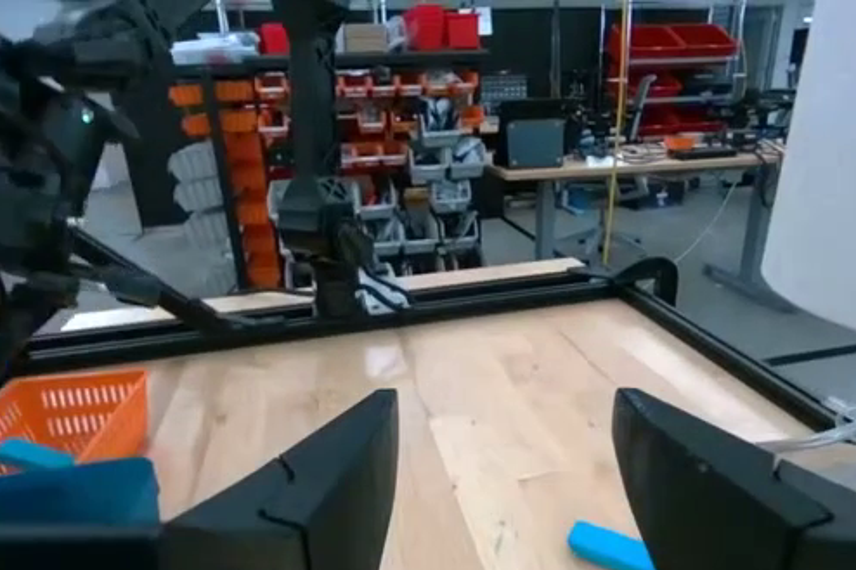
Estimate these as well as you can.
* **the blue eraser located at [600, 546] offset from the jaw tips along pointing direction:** 6.9 in
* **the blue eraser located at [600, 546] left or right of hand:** right
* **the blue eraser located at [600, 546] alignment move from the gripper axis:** 3.2 in to the right, then 7.8 in down
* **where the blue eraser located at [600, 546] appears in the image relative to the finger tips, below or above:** below
